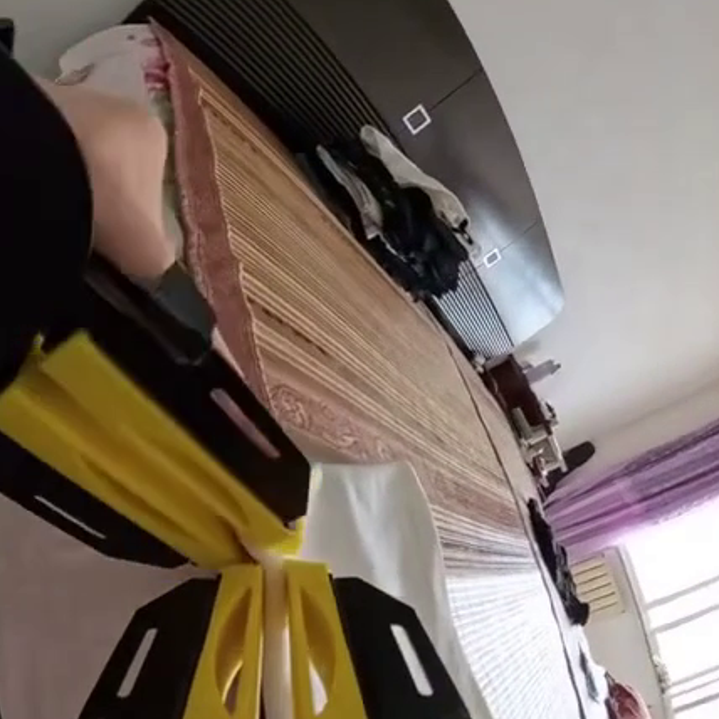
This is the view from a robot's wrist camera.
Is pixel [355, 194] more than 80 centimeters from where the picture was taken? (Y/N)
Y
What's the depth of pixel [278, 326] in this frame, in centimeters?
Depth: 53.1 centimeters.
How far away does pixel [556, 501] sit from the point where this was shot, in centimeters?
484.8 centimeters, roughly.
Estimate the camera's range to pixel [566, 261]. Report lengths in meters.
Looks like 2.694 meters.
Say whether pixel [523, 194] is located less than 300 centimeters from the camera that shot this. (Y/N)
Y
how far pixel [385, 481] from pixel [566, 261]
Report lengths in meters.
Looks like 2.601 meters.
